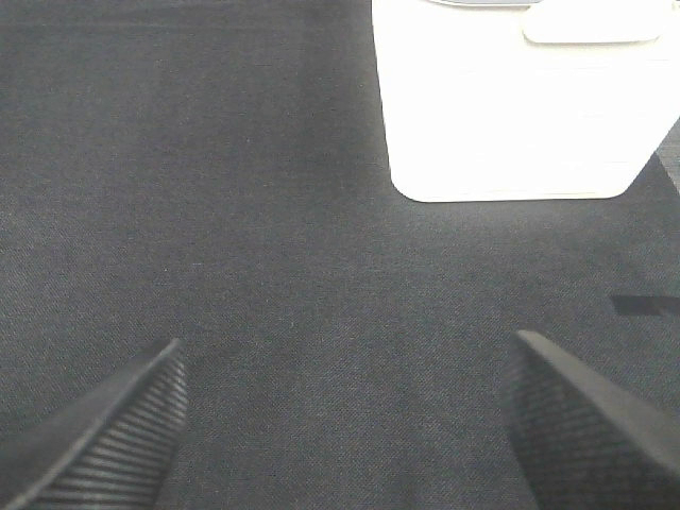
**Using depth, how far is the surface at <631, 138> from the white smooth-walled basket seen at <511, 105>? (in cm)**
10.6 cm

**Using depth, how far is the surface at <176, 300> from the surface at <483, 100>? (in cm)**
27.4 cm

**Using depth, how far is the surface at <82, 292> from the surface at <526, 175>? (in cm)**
37.0 cm

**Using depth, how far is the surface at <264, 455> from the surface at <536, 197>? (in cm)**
30.8 cm

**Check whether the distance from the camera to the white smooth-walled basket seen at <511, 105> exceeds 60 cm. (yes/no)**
no

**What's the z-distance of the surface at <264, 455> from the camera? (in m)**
0.341 m

